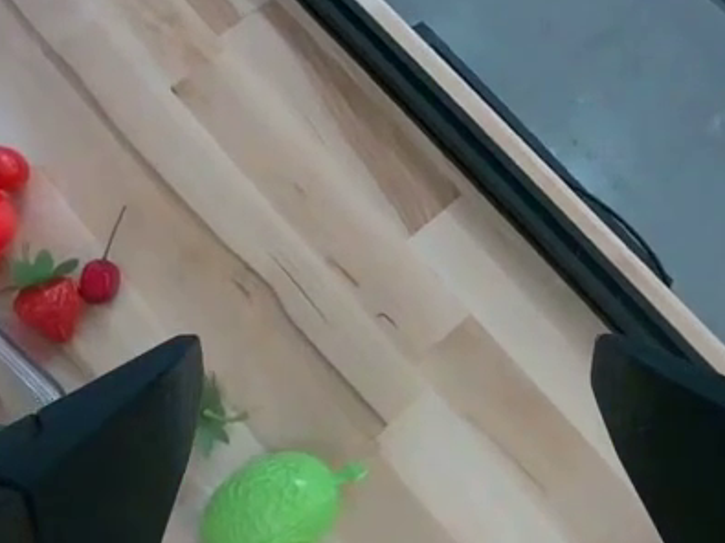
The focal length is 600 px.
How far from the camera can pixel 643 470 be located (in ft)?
0.310

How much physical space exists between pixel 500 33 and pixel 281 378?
1.208 metres

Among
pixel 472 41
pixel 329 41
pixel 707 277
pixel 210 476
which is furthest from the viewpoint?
pixel 472 41

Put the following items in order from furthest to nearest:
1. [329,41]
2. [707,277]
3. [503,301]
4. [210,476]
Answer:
1. [707,277]
2. [329,41]
3. [503,301]
4. [210,476]

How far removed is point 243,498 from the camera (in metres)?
0.270

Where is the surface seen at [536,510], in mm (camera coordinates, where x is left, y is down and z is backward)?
(-90, 124, -312)

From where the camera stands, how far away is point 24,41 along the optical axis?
35.7 centimetres

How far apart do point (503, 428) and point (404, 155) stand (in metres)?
0.163

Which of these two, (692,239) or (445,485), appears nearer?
(445,485)

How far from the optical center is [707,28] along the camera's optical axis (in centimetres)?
134.3

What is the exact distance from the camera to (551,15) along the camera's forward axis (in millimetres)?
1333

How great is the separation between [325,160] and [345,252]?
56mm

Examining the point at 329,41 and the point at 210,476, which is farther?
the point at 329,41

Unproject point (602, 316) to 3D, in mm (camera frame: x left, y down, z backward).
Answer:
(-132, 25, -330)

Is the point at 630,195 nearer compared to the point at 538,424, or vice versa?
the point at 538,424

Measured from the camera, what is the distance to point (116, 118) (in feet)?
1.144

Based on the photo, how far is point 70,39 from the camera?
35.8 centimetres

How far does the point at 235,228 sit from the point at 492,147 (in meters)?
0.152

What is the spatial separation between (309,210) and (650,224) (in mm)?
1097

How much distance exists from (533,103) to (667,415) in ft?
4.262

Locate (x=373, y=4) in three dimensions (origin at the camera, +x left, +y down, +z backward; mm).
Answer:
(-7, -163, -360)

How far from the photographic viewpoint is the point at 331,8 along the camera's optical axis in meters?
0.350

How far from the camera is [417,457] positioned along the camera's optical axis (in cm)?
31.5
